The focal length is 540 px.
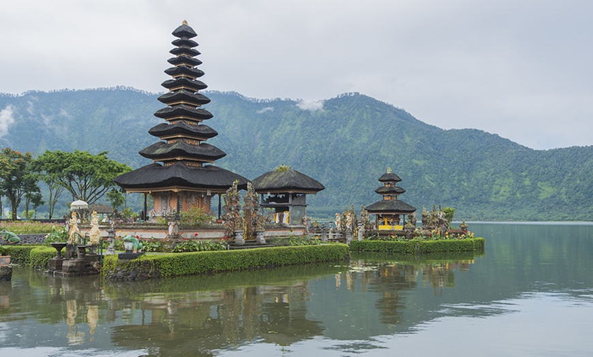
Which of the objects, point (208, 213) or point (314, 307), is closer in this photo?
point (314, 307)

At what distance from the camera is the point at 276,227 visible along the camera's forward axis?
37219mm

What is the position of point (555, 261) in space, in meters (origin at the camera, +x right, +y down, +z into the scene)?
(17.67, 5.64, 36.94)

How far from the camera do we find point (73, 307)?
17.2 meters

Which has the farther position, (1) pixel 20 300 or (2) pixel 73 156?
(2) pixel 73 156

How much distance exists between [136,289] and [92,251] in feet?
23.6

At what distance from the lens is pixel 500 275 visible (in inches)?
1094

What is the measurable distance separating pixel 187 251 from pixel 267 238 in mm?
8532

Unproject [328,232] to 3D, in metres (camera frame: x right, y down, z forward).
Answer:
(2.80, 4.68, 46.81)

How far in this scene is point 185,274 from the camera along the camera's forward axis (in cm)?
2575

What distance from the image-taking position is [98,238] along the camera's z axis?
88.4ft

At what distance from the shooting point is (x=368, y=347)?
12484 mm

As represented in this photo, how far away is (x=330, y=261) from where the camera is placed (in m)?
36.0

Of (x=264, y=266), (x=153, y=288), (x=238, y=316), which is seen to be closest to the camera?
(x=238, y=316)

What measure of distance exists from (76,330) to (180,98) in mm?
27612

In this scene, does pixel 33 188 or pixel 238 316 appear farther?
pixel 33 188

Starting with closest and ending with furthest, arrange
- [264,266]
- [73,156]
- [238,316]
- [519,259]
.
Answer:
1. [238,316]
2. [264,266]
3. [519,259]
4. [73,156]

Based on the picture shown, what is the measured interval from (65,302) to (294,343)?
30.6 feet

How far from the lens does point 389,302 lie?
18.8m

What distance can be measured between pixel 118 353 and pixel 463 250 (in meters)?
39.6

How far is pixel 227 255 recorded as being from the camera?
2812 centimetres

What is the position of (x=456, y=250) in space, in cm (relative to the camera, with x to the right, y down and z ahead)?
(1367, 615, 4638)

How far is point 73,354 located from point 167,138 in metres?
28.9
